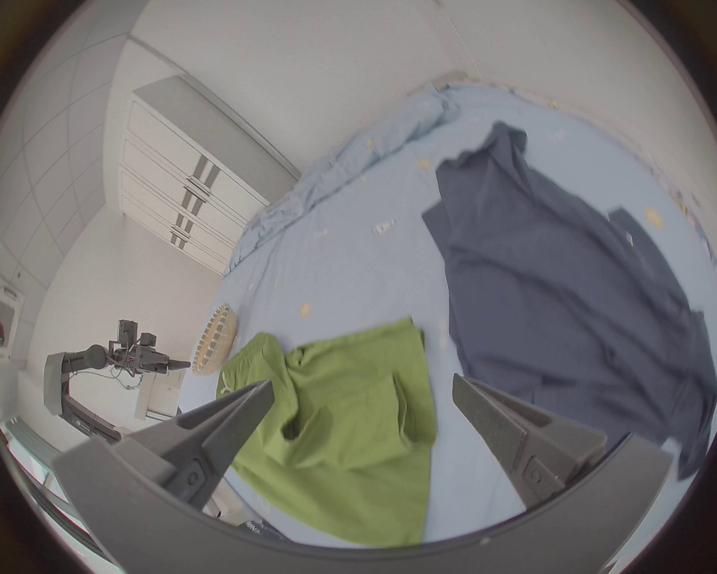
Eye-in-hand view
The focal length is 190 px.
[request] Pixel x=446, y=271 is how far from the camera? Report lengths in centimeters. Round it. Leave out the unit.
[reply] 23
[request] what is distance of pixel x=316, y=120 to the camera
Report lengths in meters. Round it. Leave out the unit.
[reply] 1.21
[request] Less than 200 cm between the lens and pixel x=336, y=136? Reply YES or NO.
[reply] YES.
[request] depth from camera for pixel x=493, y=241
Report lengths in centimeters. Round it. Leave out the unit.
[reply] 20
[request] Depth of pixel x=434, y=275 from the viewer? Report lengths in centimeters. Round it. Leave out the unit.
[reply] 25
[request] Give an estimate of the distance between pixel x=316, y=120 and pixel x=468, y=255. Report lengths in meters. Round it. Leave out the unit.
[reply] 1.67
